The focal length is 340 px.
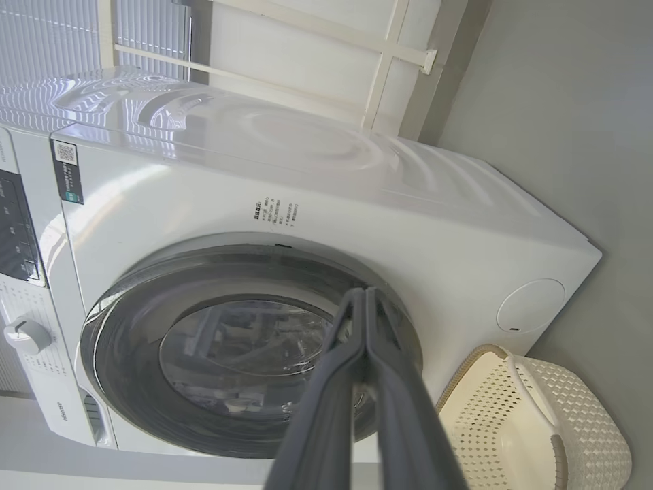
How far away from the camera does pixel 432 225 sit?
38.7 cm

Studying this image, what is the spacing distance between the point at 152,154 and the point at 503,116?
722 mm

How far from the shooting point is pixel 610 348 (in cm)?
41.0

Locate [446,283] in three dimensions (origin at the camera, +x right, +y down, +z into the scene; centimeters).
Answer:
(16.5, 5.3, 44.0)

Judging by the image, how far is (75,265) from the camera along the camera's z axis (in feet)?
1.340

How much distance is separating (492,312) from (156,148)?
0.482m

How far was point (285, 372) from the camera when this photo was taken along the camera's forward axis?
0.556 metres

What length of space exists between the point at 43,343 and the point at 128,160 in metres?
0.311

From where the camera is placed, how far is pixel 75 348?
49.0cm

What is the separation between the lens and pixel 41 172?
34.9 centimetres

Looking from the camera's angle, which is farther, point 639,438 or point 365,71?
point 365,71

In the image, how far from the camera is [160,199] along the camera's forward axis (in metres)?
0.369

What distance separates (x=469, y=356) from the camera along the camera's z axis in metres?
0.528

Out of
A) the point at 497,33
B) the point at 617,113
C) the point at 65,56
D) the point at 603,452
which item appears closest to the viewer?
the point at 603,452

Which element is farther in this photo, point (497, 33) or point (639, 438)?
point (497, 33)

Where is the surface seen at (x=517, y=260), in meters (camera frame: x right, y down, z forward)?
(0.255, 0.021, 0.420)

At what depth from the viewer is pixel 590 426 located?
32.8 centimetres

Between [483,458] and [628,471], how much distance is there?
232mm

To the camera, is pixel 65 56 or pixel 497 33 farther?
pixel 65 56

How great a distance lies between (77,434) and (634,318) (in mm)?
901

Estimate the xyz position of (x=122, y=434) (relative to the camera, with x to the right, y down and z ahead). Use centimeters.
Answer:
(-33.4, 31.2, 56.3)

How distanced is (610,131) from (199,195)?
22.60 inches

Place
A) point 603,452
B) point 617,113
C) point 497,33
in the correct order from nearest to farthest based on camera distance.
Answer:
point 603,452 < point 617,113 < point 497,33
